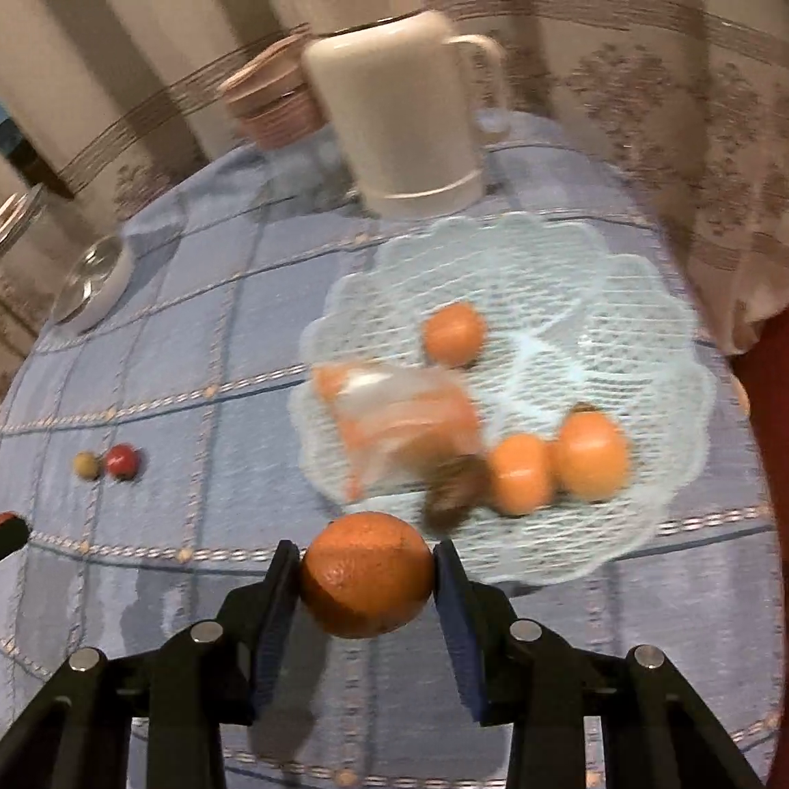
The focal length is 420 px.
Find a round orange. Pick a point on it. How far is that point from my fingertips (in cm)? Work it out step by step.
Where the fingertips would meet: at (365, 563), depth ≈ 12.9 cm
Round orange: at (368, 568), depth ≈ 10.6 cm
Ahead = object depth - fingertip depth = 10.6 - 12.9 = -2.3 cm
Right of the fingertips ≈ 0.0 cm
Down from the fingertips ≈ -0.5 cm
Straight-line distance = √(ahead² + right² + down²) = √((-2.3)² + 0.0² + (-0.5)²) = 2.4 cm
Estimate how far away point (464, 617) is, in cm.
8.4
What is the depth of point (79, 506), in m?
0.33
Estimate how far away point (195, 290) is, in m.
0.39
